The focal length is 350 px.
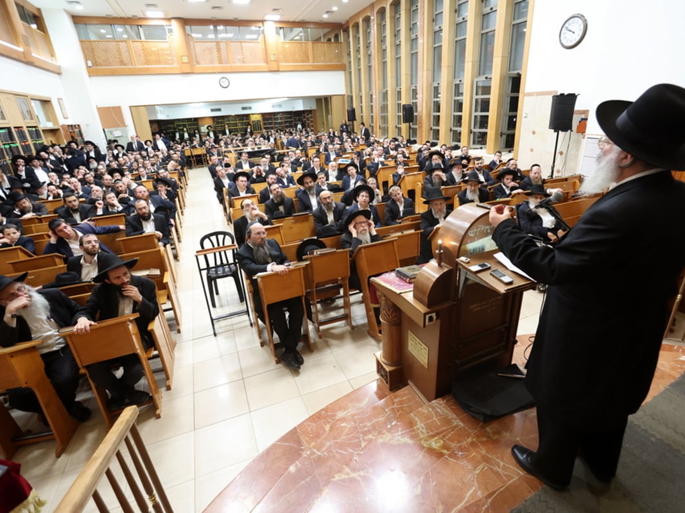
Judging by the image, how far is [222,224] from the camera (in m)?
8.15

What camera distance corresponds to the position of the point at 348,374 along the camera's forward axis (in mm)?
3271

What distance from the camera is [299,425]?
2.51m

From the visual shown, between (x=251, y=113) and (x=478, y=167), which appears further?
(x=251, y=113)

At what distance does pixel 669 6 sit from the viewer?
4753 mm

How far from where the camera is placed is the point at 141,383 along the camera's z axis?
3426 millimetres

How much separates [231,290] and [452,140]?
975cm

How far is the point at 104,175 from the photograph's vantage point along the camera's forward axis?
858cm

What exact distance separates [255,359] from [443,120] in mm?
10688

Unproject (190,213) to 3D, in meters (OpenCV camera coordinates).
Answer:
(-3.88, -1.09, 9.18)

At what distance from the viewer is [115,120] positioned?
51.7 ft

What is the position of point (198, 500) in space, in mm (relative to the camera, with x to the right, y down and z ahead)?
(-925, 1583, 2313)

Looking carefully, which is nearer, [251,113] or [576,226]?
[576,226]

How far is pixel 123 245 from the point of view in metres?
4.51

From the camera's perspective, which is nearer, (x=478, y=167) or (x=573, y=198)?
(x=573, y=198)

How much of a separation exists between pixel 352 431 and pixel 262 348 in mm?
1815

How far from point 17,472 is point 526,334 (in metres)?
3.39

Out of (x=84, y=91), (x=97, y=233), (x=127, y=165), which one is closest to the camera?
(x=97, y=233)

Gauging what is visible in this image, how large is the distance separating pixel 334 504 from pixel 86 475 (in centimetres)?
109

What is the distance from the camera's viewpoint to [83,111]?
1455 centimetres

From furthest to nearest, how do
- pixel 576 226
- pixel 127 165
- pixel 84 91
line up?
pixel 84 91 > pixel 127 165 > pixel 576 226

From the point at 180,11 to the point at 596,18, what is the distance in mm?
15092

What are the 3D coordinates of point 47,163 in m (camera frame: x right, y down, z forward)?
(-7.50, -2.38, 9.25)
